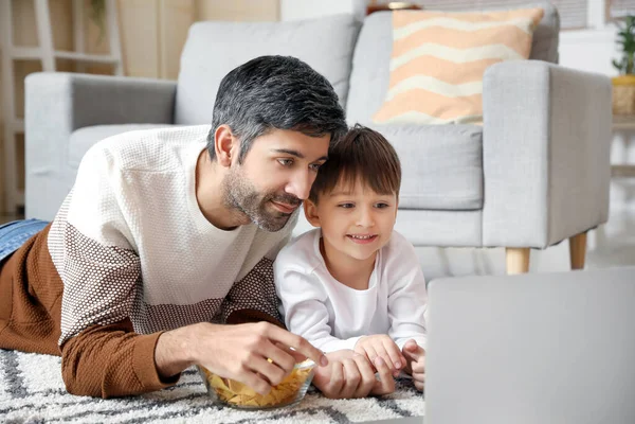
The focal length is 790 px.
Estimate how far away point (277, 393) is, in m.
1.102
